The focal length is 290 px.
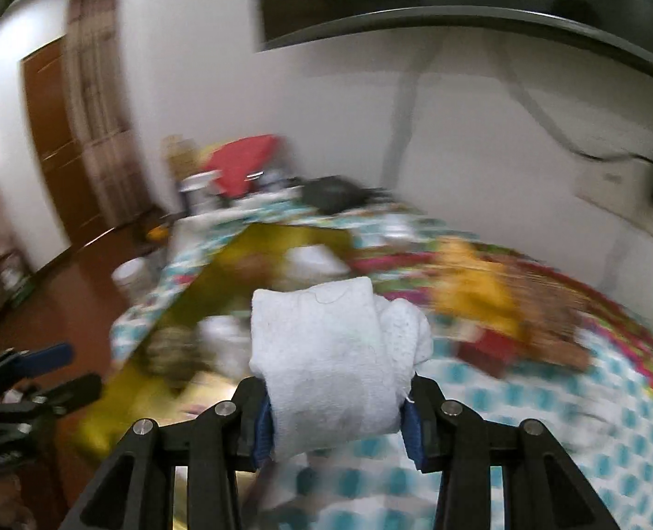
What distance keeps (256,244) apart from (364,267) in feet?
0.47

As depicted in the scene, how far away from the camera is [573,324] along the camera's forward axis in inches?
7.43

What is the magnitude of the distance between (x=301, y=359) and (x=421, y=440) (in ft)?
0.16

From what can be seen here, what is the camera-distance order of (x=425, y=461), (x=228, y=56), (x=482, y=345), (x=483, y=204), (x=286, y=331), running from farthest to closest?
(x=228, y=56), (x=483, y=204), (x=482, y=345), (x=286, y=331), (x=425, y=461)

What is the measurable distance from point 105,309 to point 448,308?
176.7 centimetres

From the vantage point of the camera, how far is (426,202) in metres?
0.45

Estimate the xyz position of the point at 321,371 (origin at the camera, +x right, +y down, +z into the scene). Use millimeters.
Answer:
(-2, 36, 93)

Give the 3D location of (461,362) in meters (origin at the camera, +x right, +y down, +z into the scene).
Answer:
(0.122, 0.088, 0.228)

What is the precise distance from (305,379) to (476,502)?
6.7 centimetres

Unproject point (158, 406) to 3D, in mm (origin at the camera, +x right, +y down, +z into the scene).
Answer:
(-162, 131, 213)

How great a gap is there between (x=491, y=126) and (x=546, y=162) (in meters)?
0.09

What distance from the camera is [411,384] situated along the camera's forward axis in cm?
9.2

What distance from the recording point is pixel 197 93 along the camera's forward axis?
0.72m

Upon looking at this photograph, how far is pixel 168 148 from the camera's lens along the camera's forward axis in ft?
1.65

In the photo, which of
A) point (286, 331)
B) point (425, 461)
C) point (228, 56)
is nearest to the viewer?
point (425, 461)

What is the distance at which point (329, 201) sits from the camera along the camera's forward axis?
0.48m

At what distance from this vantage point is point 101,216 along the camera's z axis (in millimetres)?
2010

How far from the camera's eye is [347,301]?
11.1 centimetres

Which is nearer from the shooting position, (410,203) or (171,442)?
(171,442)

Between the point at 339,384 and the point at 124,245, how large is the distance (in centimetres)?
243.0

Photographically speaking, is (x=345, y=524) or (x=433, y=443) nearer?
(x=433, y=443)

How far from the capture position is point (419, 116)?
37.4 centimetres

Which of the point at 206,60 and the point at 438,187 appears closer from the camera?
the point at 438,187
